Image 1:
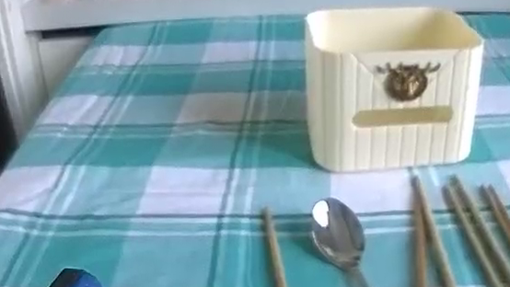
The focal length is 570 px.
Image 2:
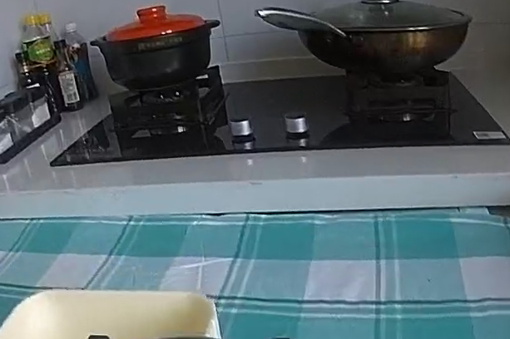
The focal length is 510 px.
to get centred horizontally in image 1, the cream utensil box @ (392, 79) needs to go left.
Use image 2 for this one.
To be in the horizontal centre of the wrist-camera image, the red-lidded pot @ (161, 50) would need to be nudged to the right.
